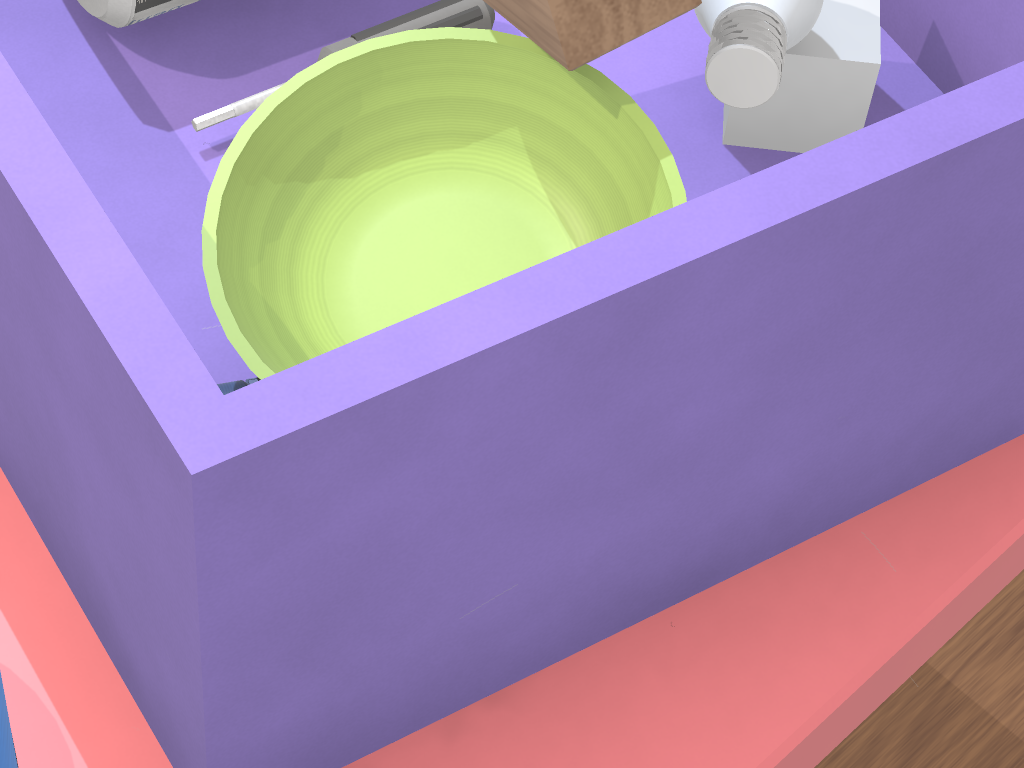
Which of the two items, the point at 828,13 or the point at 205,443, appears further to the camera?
the point at 828,13

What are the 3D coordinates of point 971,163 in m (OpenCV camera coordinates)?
(0.083, -0.040, 0.441)

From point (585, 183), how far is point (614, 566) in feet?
0.30

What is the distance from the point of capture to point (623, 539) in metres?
0.48

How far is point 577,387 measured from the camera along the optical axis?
0.42 metres

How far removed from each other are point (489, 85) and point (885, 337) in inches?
4.41

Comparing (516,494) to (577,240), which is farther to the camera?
(577,240)

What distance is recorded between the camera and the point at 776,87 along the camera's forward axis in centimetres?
52.9

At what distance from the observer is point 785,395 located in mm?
470

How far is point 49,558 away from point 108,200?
0.10m

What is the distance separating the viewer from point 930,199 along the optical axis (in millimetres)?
443

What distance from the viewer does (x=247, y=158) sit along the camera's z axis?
51.8 centimetres

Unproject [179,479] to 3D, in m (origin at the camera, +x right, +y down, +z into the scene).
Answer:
(-0.053, 0.015, 0.387)

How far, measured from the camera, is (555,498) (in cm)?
45.0

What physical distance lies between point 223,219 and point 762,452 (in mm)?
123

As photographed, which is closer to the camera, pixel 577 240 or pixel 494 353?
pixel 494 353

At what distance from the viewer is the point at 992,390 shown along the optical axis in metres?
0.52

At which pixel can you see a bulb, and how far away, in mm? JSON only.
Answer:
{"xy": [751, 45], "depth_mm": 525}
